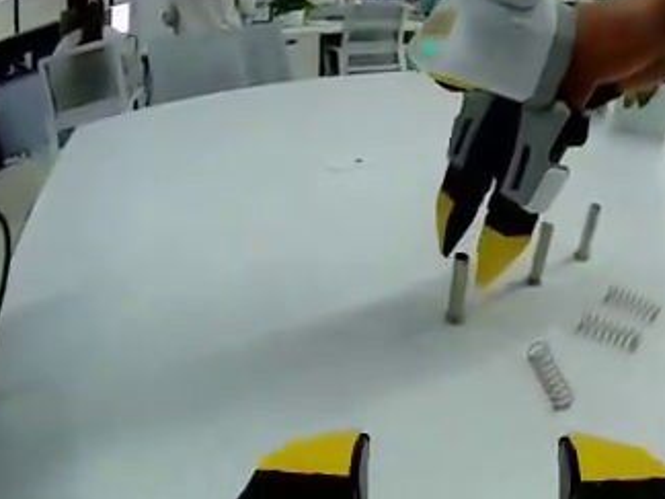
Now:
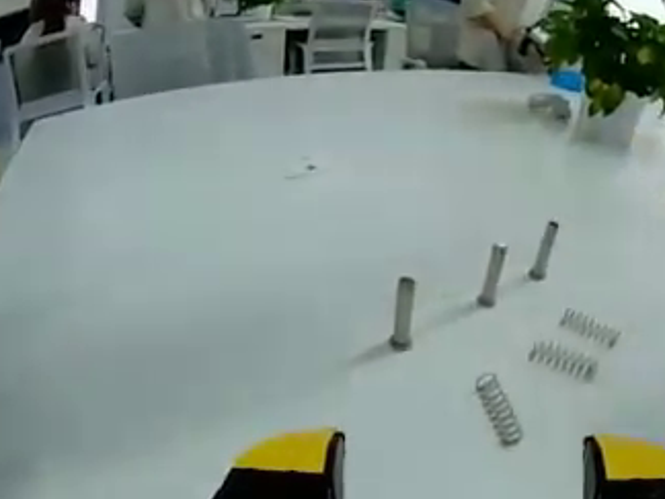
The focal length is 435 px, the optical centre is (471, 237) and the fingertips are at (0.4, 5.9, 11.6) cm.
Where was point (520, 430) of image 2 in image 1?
[571, 395]
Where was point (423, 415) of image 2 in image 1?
[477, 384]
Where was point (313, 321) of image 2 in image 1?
[367, 300]
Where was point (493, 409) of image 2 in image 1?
[544, 376]
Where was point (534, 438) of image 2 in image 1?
[582, 404]
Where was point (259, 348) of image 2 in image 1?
[314, 327]
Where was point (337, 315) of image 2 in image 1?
[390, 295]
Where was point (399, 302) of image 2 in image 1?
[454, 279]
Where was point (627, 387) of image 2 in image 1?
out of view
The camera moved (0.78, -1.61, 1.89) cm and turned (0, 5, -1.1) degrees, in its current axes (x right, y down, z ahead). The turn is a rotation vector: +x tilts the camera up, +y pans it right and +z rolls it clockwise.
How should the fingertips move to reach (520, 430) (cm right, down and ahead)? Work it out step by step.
Same point in image 1: (571, 395)
Lens distortion: too large to triangulate
Estimated depth ≈ 26.1 cm
Right of the camera ≈ 3.2 cm
Down from the camera ≈ 12.5 cm
Offset = (right, down, depth) - fingertips = (3.2, 12.5, 26.1) - (0.4, 5.9, 11.6) = (2.8, 6.6, 14.5) cm
Would the fingertips close on that exact spot? no
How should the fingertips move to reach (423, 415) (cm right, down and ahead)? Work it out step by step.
Same point in image 1: (477, 384)
Lens distortion: too large to triangulate
Estimated depth ≈ 26.1 cm
Right of the camera ≈ -3.0 cm
Down from the camera ≈ 11.4 cm
Offset = (right, down, depth) - fingertips = (-3.0, 11.4, 26.1) - (0.4, 5.9, 11.6) = (-3.4, 5.5, 14.5) cm
Would the fingertips close on that exact spot? no
